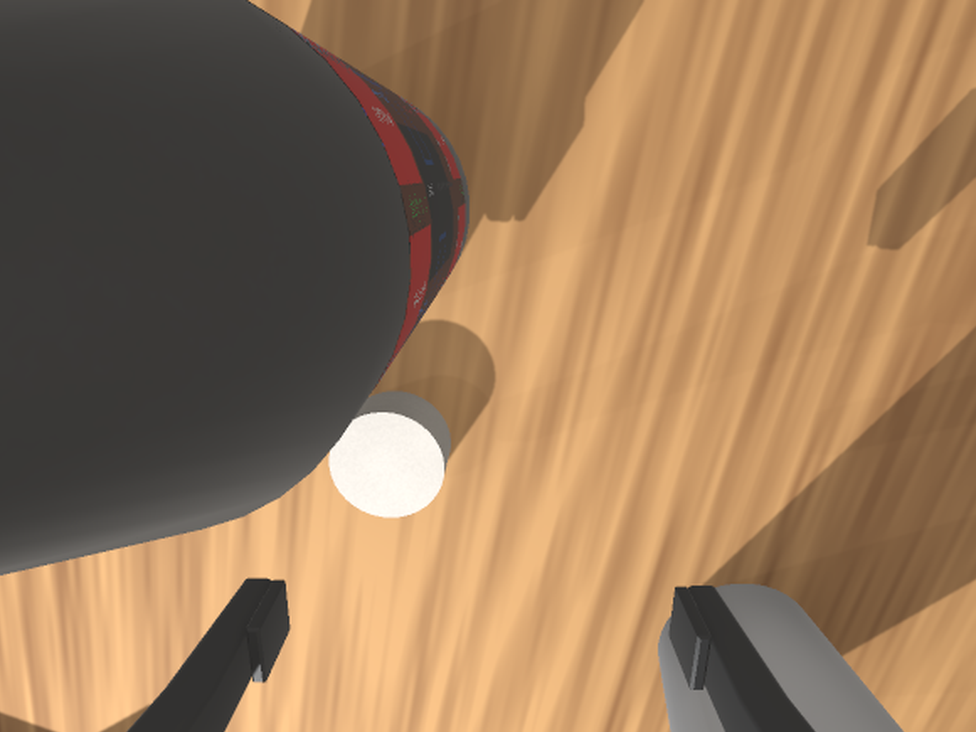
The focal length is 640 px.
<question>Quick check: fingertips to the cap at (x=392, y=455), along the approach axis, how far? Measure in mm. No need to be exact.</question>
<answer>41 mm</answer>
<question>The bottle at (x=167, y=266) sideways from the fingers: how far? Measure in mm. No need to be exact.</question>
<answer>left: 16 mm</answer>
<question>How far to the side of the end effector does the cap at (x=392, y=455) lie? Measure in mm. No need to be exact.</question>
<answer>left: 22 mm</answer>
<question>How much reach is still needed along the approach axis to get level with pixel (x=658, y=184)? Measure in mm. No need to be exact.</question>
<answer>54 mm</answer>
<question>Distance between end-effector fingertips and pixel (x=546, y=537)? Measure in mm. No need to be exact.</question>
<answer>62 mm</answer>
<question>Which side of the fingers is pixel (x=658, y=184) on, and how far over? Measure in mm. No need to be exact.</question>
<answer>right: 41 mm</answer>
